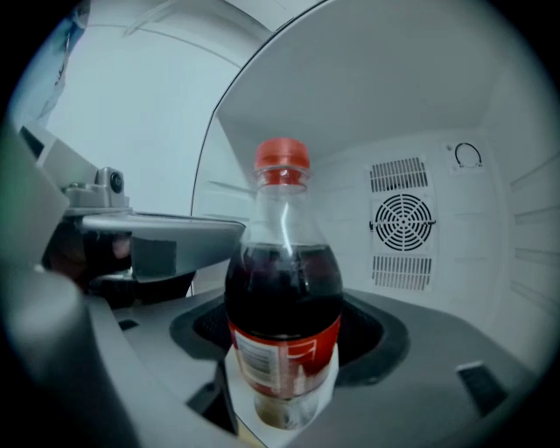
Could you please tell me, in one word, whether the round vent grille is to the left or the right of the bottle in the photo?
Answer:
Right
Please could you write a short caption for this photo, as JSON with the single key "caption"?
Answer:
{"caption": "A bottle of dark drink in front of a pale, vented interior"}
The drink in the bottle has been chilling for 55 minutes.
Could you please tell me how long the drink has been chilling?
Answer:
55 minutes
From this vantage point, how far off is the bottle at [283, 315] in inches?
Answer:
About 2.8 in.
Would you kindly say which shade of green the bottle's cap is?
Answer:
It's red, not green.
Depth reading at the spot at pixel [384, 178] in inches?
Answer:
About 6.6 in.
